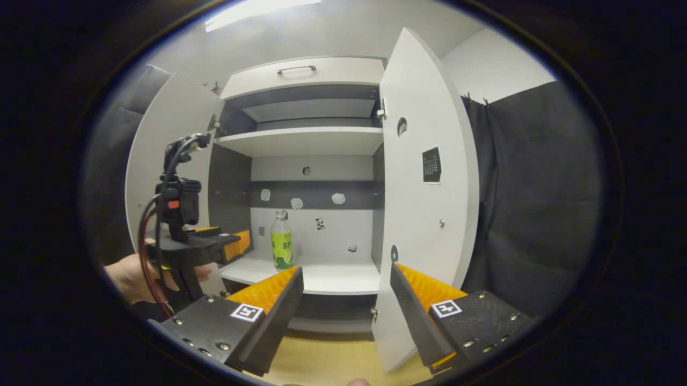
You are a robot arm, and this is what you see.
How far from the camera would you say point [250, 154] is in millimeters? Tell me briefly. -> About 573 mm.
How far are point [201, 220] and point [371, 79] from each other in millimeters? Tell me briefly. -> Somewhere around 626 mm.
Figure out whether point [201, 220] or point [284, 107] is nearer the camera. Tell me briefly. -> Point [201, 220], by the look of it.
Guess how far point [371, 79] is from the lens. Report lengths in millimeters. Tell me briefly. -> Approximately 368 mm.
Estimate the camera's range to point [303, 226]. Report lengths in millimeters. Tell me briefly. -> Maybe 674 mm.
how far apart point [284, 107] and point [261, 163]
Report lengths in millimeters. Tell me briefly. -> Around 282 mm, point to point.
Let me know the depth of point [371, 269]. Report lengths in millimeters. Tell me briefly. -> 544 mm, roughly.
